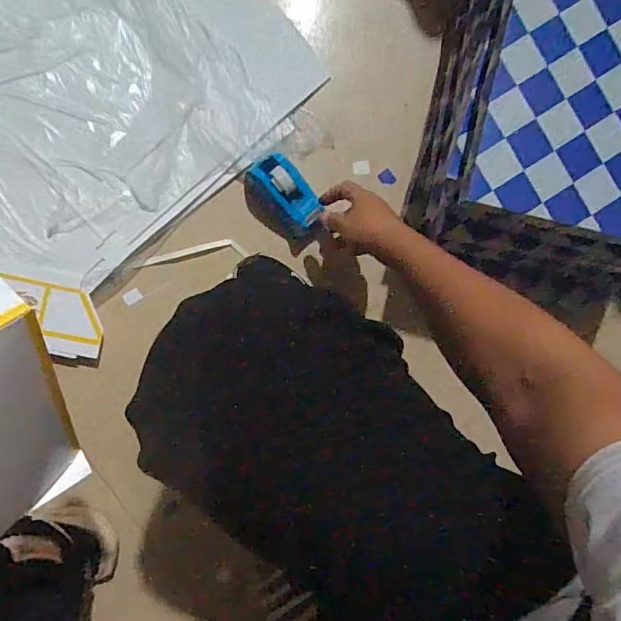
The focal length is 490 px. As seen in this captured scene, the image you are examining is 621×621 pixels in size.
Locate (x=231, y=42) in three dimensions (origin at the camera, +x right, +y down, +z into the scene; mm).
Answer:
(-104, -349, 640)

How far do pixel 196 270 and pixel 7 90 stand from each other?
0.325m

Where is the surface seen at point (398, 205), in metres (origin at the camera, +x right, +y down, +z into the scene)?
(0.121, -0.146, 0.691)

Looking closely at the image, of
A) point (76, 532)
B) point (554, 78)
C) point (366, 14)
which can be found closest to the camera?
point (554, 78)

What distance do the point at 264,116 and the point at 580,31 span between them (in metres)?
0.363

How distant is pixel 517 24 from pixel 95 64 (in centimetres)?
49.4

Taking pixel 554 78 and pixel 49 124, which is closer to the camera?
pixel 554 78

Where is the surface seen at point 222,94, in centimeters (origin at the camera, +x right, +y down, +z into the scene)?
(-11.7, -28.3, 64.2)

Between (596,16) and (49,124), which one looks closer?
(596,16)

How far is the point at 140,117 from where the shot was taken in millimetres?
631

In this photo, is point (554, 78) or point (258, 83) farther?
point (258, 83)

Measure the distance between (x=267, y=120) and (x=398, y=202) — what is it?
0.211m

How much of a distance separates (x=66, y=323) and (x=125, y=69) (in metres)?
0.335

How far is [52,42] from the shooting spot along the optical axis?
0.612 metres

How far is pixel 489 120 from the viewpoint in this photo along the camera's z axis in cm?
49.6

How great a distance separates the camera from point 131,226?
63.8cm

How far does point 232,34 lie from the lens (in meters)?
0.637

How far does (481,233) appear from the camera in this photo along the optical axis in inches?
22.17

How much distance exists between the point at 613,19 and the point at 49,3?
2.115 ft

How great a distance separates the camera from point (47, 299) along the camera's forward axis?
0.617m

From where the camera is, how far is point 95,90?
620 millimetres

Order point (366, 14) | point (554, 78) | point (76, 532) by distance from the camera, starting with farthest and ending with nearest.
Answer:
point (366, 14), point (76, 532), point (554, 78)

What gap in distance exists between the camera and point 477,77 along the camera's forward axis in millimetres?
533
